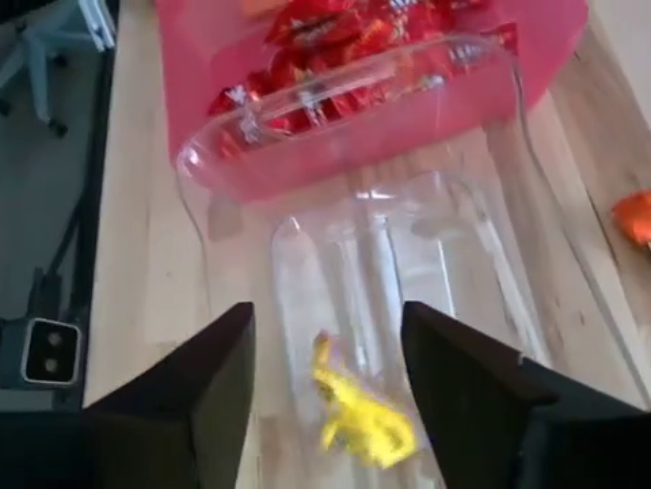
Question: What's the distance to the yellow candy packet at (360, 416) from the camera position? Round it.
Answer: 0.23 metres

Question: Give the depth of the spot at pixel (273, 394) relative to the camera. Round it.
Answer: 0.28 metres

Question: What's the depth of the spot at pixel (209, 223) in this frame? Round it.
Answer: 0.34 metres

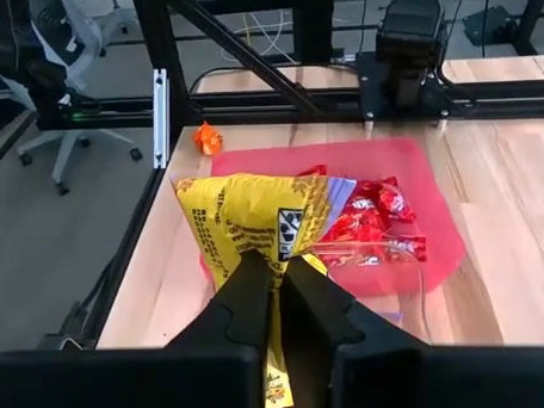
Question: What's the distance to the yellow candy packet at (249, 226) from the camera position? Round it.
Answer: 0.10 metres

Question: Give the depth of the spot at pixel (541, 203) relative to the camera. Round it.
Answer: 0.49 metres

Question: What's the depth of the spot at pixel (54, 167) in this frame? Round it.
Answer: 1.81 metres

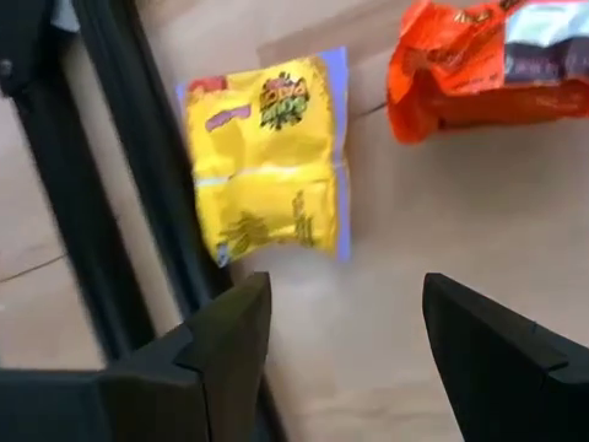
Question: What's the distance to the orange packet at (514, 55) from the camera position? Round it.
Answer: 0.12 metres

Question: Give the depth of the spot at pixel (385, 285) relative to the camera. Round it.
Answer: 0.17 metres

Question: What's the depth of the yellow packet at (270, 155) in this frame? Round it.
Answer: 0.17 metres

